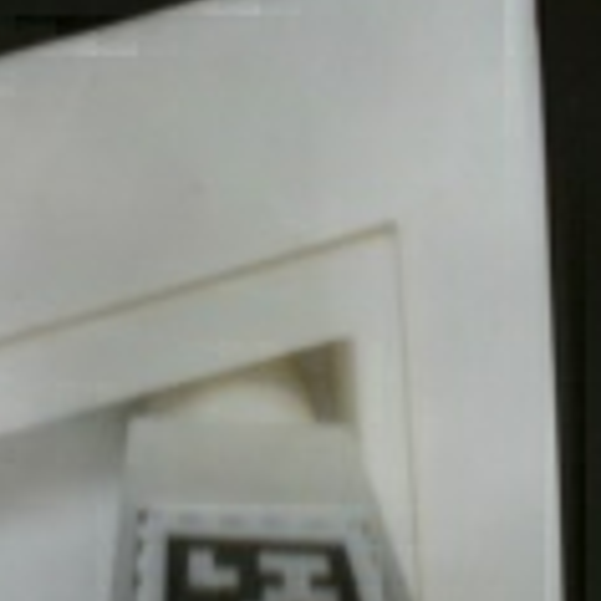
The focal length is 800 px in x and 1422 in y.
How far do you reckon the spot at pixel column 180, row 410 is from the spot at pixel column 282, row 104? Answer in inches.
1.1 in
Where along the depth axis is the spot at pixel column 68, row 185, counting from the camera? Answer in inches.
4.1 in
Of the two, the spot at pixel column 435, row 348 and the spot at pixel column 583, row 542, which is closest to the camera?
the spot at pixel column 435, row 348
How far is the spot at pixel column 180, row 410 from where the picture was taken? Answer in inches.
4.5 in
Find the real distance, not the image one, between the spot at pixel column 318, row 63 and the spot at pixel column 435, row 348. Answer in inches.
1.1 in
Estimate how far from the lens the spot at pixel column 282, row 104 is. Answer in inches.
4.2 in
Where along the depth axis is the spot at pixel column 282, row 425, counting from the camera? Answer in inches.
4.5 in
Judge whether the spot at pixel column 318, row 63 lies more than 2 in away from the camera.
yes
